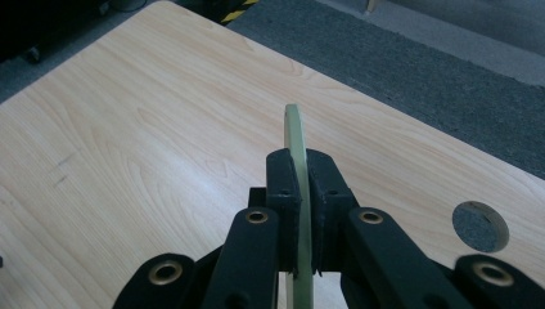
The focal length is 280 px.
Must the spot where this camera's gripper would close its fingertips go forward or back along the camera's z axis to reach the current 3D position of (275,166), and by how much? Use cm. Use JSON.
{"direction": "back", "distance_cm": 1.9}

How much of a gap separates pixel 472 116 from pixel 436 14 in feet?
1.96

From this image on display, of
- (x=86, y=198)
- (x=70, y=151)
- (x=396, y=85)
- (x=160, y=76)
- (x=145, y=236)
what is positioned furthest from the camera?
(x=396, y=85)

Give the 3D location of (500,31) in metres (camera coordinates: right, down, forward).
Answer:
(1.026, -0.550, 1.245)

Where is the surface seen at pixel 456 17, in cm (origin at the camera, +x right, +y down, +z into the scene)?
(86.9, -64.2, 130.2)

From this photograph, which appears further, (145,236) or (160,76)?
(160,76)

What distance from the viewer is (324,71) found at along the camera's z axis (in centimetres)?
117.2

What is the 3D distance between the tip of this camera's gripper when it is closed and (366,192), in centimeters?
19.9

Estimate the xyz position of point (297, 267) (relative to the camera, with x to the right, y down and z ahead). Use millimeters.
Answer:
(7, 32, 79)

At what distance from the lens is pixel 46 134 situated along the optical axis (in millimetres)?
340

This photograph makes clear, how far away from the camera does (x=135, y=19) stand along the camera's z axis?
44.3cm

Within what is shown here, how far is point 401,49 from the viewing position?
121.4 cm

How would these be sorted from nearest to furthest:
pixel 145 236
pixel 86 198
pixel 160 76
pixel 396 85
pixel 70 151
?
pixel 145 236 → pixel 86 198 → pixel 70 151 → pixel 160 76 → pixel 396 85

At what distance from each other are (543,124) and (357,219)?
134.3cm

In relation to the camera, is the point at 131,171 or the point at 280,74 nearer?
the point at 131,171

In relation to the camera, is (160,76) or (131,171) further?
(160,76)

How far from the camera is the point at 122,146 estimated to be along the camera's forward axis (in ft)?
1.07

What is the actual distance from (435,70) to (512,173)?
1024 millimetres

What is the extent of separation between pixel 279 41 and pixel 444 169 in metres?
1.12

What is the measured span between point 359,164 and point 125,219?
0.824 ft

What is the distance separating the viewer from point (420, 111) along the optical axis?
1051 mm

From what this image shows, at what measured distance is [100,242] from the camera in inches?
10.73

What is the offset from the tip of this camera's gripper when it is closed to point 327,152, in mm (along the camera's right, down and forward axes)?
(53, -8, 200)

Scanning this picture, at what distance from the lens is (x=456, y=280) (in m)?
0.06

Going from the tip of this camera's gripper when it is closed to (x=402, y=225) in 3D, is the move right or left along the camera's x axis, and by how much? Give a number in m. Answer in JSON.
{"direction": "right", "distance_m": 0.118}

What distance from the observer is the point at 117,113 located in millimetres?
351

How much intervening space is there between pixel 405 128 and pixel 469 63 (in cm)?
112.8
